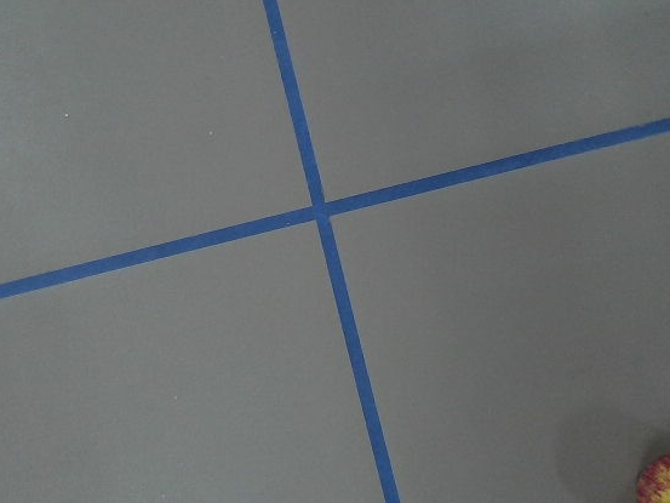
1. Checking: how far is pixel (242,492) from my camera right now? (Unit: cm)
Maybe 39.5 cm.
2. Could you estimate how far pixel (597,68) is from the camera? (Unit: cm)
About 40.2 cm.
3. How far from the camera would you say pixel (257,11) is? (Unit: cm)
Close to 40.5 cm.
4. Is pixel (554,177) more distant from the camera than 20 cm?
Yes.
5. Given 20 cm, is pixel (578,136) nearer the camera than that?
No.
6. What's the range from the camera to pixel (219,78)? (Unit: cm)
Its depth is about 40.4 cm.
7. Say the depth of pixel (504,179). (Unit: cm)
Close to 40.0 cm.
